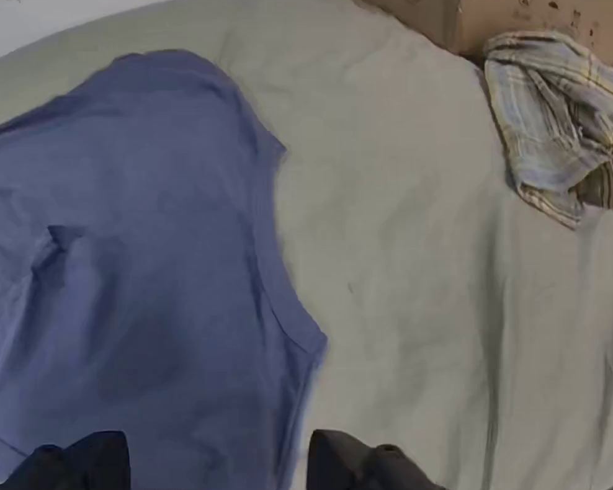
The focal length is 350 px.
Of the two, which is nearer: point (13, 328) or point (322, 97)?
point (13, 328)

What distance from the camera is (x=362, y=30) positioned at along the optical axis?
22.36 inches

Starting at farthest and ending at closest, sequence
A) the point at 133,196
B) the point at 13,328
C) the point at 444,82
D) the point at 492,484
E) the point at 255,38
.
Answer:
1. the point at 255,38
2. the point at 444,82
3. the point at 133,196
4. the point at 13,328
5. the point at 492,484

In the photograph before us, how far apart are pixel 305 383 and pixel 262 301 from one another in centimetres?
5.8

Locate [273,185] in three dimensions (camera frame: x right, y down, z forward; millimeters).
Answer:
(-25, -49, 287)

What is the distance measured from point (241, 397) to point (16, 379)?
159mm

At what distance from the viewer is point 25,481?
46mm

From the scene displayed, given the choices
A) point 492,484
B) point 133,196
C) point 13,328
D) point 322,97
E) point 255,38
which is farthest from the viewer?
point 255,38

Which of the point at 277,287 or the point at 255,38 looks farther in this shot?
the point at 255,38

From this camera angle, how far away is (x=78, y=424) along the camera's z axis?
0.529 feet

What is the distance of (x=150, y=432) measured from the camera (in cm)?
15.8

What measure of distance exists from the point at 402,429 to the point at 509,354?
9.4cm

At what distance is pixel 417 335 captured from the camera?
212 mm

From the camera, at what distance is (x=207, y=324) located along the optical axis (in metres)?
0.20

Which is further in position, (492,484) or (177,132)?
(177,132)

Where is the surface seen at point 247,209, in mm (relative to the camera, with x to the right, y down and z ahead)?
(-44, -28, 266)

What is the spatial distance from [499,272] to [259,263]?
0.593ft

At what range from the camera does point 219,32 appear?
0.55m

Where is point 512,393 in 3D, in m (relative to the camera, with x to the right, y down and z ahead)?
(0.137, 0.086, 0.192)

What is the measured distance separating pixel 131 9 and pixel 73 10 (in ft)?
0.58

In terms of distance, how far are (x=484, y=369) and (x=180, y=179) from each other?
268 mm

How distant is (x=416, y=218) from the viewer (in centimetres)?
27.6

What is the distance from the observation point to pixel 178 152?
0.987 ft
